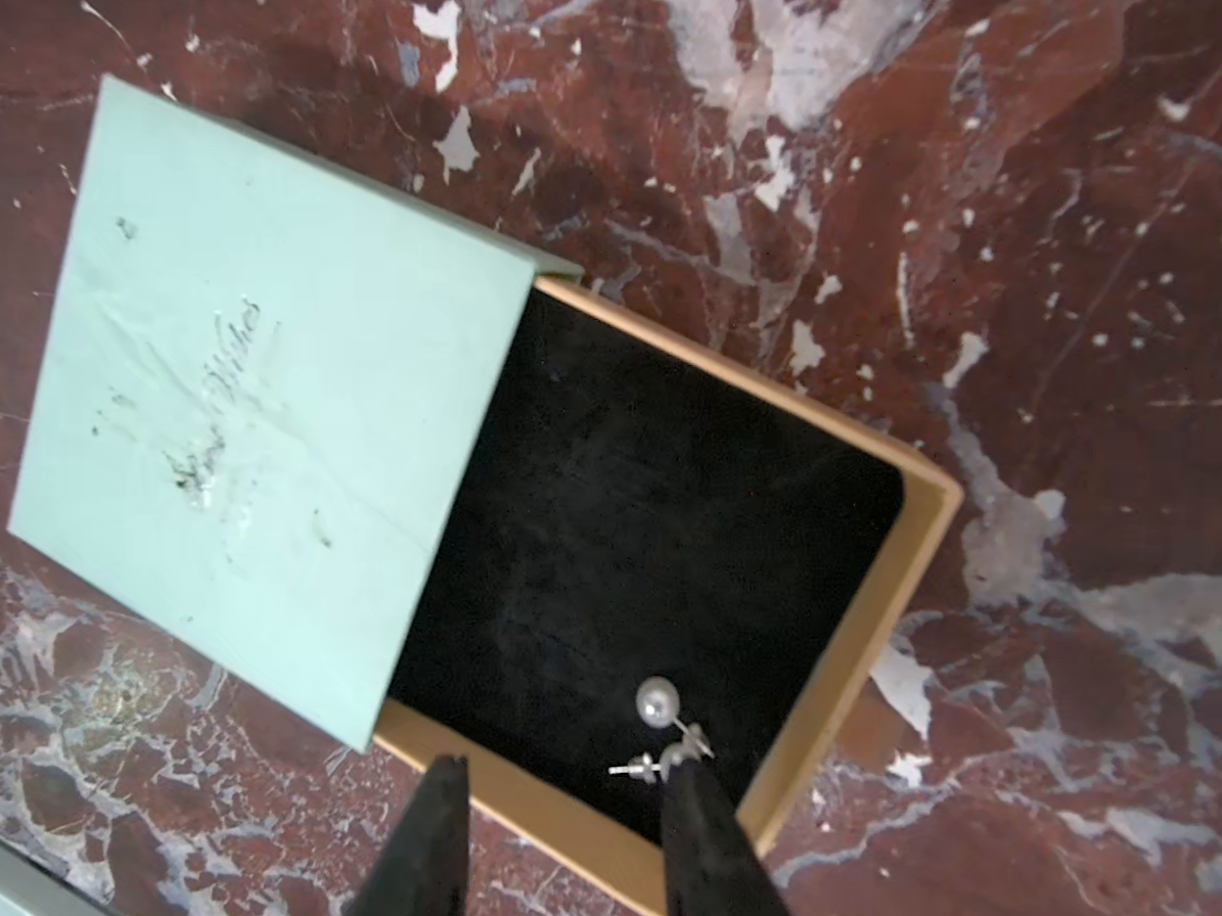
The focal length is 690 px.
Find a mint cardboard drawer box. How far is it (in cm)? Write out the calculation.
Position in the image: (442, 495)
Endpoints: (57, 294), (843, 716)
Apparent size = √((843 − 57)² + (716 − 294)²) = 892 px
Real size ≈ 16.1 cm
Distance = focal length × real size ÷ apparent size = 690 × 16.1 ÷ 892 = 12.5 cm
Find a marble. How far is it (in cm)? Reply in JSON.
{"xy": [1048, 106], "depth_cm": 12.1}
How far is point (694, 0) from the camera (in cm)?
13.4
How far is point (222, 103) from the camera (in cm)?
16.3
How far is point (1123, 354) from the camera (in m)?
0.12
